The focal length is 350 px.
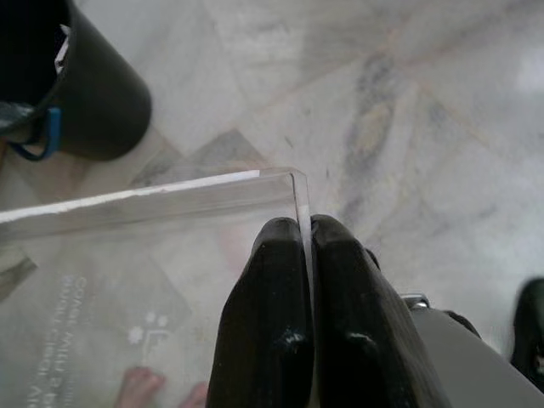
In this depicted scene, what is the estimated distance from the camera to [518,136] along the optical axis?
0.633 meters

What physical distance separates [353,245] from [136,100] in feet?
2.551

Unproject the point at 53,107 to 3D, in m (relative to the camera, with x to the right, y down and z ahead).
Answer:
(-0.335, -0.147, 0.517)

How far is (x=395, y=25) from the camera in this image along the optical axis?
0.710 meters

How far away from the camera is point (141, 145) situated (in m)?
0.816

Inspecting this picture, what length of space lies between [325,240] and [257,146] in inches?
26.50

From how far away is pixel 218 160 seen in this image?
756 millimetres

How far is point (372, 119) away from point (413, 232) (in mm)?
238

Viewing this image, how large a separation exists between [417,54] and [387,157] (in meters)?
0.224

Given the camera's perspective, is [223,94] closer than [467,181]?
No

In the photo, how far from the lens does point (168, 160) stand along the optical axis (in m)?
0.791

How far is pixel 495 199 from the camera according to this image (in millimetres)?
624

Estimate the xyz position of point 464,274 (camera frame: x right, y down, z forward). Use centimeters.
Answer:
(34.5, 12.9, 61.8)

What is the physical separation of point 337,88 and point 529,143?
1.226ft

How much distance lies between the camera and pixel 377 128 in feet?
2.247

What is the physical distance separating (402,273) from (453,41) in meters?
0.475

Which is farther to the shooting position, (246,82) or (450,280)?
(246,82)

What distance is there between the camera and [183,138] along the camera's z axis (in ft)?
2.576

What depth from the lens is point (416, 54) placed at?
27.25 inches

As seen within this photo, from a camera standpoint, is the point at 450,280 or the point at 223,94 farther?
the point at 223,94

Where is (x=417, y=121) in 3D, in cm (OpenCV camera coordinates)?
(28.2, -16.1, 67.2)
